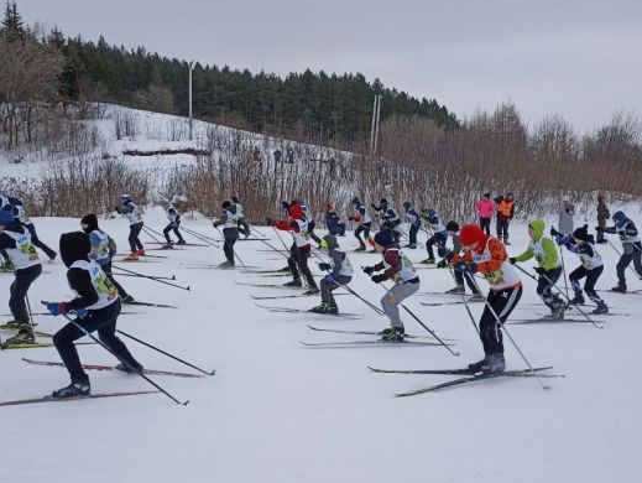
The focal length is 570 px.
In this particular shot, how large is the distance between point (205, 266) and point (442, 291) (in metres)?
5.75

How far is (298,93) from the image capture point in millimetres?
52464

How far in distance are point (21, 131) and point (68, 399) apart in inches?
1420

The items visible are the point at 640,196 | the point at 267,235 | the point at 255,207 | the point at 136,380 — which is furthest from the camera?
the point at 640,196

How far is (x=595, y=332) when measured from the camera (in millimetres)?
8252

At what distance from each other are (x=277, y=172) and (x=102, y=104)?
21065 millimetres

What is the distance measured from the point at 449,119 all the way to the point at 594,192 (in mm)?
38848

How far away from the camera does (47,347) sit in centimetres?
673

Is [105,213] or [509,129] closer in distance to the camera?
[105,213]

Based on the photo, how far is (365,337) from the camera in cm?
772

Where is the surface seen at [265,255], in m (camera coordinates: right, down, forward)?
(-1.57, 0.40, 16.09)

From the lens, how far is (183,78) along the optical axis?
2187 inches

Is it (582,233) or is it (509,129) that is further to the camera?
(509,129)

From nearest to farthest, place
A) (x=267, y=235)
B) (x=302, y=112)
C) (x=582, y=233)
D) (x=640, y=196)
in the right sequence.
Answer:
(x=582, y=233)
(x=267, y=235)
(x=640, y=196)
(x=302, y=112)

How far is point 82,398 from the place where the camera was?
5043 mm

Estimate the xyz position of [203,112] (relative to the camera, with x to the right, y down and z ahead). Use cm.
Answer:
(-1064, -1169, 5176)

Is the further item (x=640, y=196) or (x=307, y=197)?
(x=640, y=196)

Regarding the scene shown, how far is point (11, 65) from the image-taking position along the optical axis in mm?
32504

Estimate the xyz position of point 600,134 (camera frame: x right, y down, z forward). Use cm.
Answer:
(1753, -671, 3567)

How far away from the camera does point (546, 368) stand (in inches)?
234

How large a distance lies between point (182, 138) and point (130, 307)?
2758 cm

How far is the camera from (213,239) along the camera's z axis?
17.3 metres

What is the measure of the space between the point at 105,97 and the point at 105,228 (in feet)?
89.0
